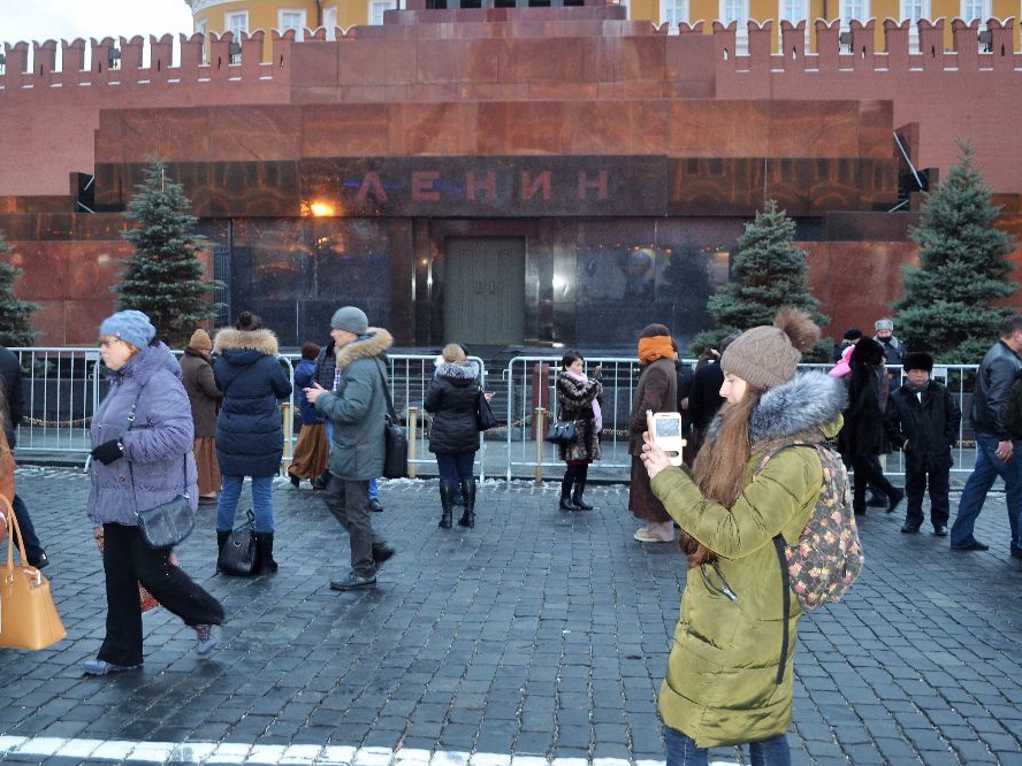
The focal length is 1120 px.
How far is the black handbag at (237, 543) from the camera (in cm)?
621.9
